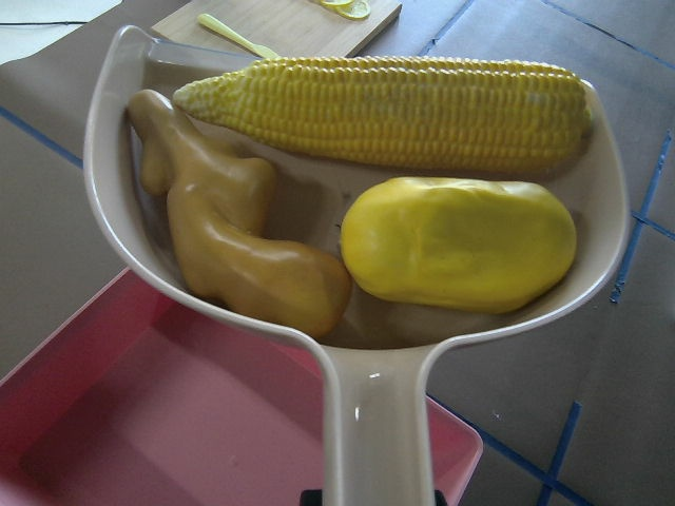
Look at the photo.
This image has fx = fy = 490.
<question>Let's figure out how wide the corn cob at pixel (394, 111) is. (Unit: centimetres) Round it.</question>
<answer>Something like 5 cm.</answer>
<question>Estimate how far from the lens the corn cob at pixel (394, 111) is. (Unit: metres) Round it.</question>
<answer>Depth: 0.21 m.</answer>
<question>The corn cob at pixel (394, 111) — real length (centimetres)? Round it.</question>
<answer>Roughly 18 cm at its longest.</answer>
